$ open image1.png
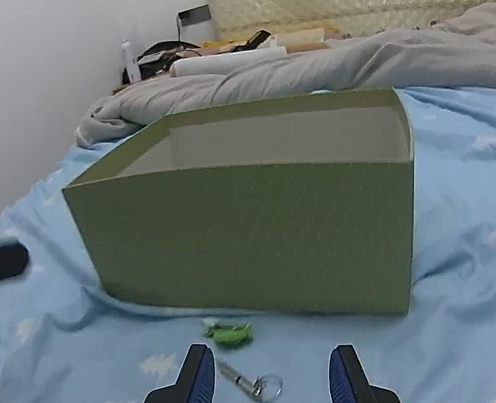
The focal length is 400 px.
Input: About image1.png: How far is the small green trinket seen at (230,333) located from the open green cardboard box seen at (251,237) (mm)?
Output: 62 millimeters
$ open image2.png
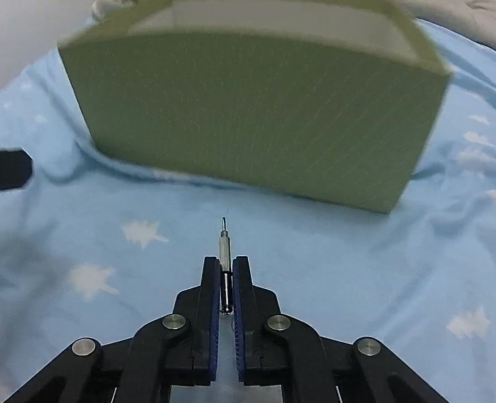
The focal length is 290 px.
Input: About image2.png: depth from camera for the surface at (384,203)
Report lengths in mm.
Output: 176 millimeters
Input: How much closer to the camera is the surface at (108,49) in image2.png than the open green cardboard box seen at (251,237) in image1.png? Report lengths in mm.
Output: 97 millimeters
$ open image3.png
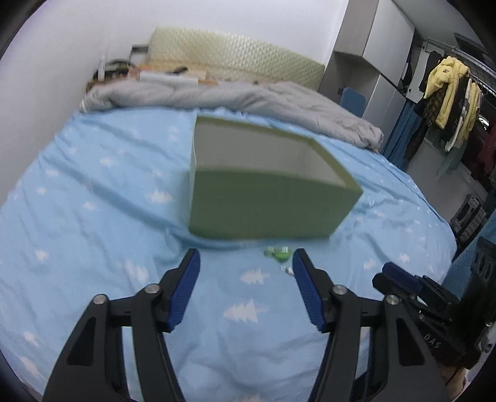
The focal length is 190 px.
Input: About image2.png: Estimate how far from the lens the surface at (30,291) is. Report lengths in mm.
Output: 148 millimeters
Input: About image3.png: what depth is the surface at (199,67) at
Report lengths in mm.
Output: 1347 millimeters
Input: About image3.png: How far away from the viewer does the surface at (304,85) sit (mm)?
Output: 1650 millimeters
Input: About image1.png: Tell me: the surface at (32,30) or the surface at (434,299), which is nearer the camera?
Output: The surface at (434,299)
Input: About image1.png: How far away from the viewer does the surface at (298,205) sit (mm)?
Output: 222 millimeters
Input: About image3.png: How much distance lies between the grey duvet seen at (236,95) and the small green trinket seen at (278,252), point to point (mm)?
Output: 661 millimeters
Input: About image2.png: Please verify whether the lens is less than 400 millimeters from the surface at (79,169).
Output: Yes
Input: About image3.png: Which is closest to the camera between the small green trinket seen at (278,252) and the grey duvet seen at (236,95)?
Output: The small green trinket
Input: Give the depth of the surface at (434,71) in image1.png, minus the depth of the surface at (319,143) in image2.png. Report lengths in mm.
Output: 518 millimeters
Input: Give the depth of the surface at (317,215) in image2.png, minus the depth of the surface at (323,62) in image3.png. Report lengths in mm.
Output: -1371 millimeters
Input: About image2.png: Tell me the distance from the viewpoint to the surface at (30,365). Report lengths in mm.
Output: 114 millimeters
